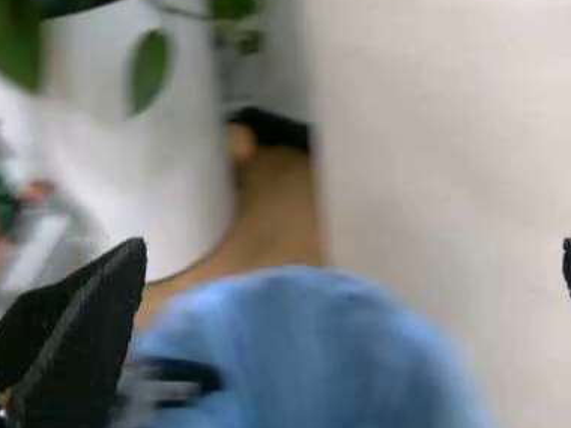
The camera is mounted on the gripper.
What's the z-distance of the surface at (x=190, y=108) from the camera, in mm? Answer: about 898 millimetres
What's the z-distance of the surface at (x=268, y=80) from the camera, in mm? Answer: about 1254 millimetres
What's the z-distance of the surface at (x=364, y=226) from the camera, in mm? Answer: about 415 millimetres
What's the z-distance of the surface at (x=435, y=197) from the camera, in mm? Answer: about 344 millimetres
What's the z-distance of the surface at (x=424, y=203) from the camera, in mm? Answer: about 352 millimetres
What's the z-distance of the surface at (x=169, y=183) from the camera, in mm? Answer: about 912 millimetres
